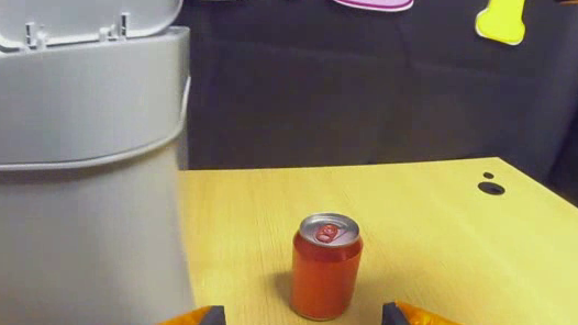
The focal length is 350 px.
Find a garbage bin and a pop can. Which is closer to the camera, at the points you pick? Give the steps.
Garbage bin: at (33, 183), depth ≈ 10.8 cm
Pop can: at (324, 266), depth ≈ 29.6 cm
Comparison: 10.8 < 29.6
Closer: garbage bin
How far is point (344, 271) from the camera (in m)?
0.303
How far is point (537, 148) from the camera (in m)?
0.780
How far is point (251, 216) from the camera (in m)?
0.505
